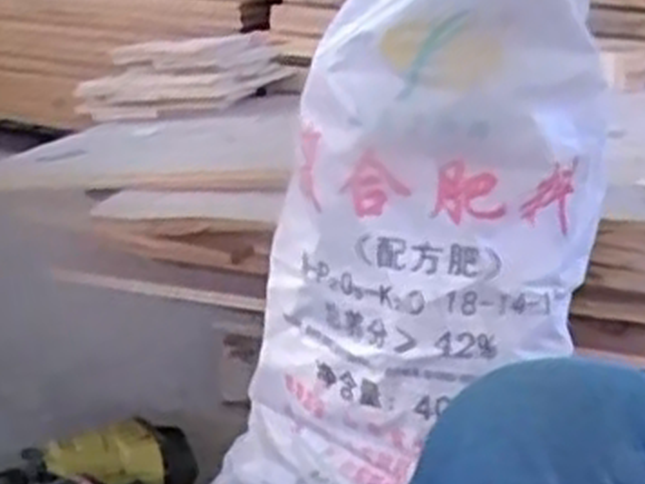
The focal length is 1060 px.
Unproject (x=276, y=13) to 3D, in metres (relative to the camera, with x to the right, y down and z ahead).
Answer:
(-0.118, -0.583, 2.698)

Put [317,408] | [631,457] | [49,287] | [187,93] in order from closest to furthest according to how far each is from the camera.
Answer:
[631,457], [317,408], [49,287], [187,93]

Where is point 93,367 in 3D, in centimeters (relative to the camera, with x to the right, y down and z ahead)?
(-36.2, 19.8, 165.7)

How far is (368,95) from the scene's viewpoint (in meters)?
1.052

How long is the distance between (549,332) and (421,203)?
205 millimetres

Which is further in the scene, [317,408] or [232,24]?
[232,24]

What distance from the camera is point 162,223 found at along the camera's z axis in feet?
4.685

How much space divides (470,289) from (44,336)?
88.2 centimetres

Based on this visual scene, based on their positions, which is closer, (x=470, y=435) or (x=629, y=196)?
(x=470, y=435)

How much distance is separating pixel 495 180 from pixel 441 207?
63mm

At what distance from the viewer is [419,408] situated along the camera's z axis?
1.136 metres

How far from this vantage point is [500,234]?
109.8 centimetres

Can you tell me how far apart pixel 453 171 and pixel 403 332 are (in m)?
0.176

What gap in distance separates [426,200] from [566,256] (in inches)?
7.19

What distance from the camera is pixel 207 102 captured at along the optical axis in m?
2.269

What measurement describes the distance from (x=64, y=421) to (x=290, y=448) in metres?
0.510

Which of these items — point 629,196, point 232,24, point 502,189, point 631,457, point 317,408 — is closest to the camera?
point 631,457

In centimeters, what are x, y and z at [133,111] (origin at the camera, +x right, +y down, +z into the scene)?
(-39.4, -27.2, 218.2)

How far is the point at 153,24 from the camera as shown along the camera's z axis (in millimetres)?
2720

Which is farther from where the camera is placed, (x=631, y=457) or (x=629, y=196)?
(x=629, y=196)

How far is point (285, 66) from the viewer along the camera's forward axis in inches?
97.25

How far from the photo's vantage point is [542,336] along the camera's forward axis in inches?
44.91

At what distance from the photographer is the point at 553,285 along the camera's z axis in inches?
45.07
